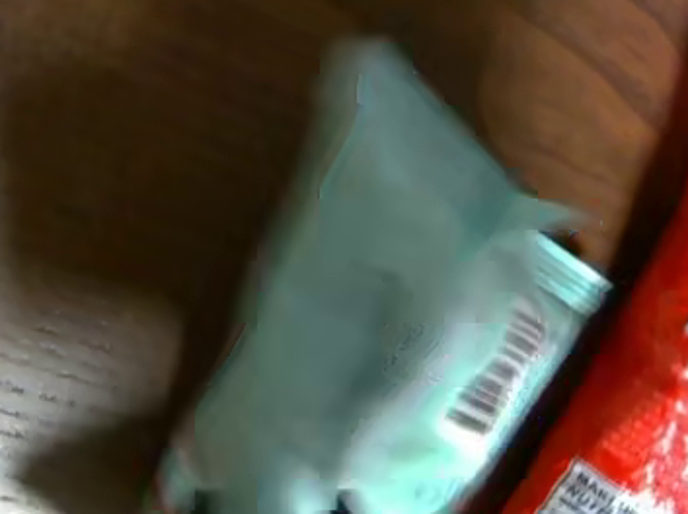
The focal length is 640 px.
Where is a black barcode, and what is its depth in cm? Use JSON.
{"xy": [488, 394], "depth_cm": 11.9}
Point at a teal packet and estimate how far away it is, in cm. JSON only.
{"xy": [394, 279], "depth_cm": 11.4}
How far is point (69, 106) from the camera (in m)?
0.107
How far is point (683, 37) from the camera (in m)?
0.133
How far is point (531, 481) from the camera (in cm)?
14.0
